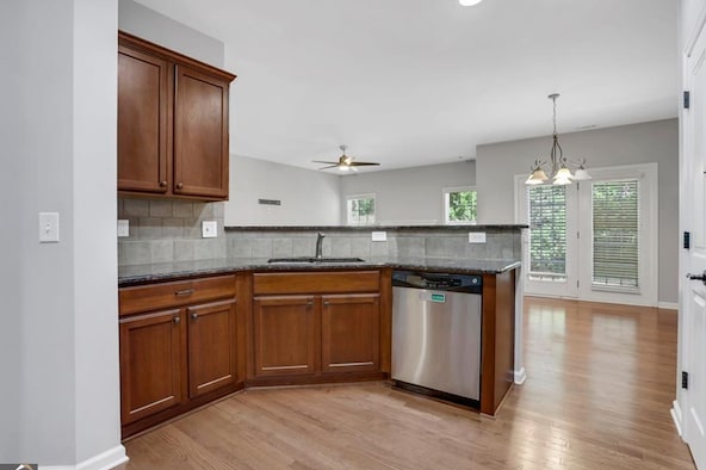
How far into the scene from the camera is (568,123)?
5.49 m

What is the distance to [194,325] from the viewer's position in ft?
7.33

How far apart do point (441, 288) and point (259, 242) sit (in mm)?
1596

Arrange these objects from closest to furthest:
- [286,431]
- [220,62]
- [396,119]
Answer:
1. [286,431]
2. [220,62]
3. [396,119]

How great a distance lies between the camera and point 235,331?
2.51 m

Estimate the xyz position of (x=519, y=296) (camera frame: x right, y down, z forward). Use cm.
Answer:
(127, 47, 281)

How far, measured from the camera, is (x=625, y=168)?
220 inches

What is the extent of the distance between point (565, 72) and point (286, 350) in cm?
376

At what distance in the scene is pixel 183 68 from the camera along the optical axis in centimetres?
242

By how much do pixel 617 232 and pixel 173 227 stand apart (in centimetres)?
613

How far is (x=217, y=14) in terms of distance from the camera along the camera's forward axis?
261 cm

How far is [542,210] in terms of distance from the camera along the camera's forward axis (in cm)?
618

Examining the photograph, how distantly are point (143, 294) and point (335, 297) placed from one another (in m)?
1.25

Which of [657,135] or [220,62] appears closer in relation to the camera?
[220,62]

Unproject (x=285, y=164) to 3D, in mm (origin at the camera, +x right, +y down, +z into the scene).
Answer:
(-1630, -1707, 8693)

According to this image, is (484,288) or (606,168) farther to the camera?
(606,168)

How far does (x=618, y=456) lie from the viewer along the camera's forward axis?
1.89 meters

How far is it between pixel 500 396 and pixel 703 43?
7.09 ft

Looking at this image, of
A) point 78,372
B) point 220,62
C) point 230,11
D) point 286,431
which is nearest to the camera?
point 78,372

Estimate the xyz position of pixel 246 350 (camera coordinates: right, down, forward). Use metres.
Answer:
(-0.77, 0.82, 2.58)

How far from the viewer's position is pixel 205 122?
8.43ft

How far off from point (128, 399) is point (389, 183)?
808 cm

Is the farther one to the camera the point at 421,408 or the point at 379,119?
the point at 379,119
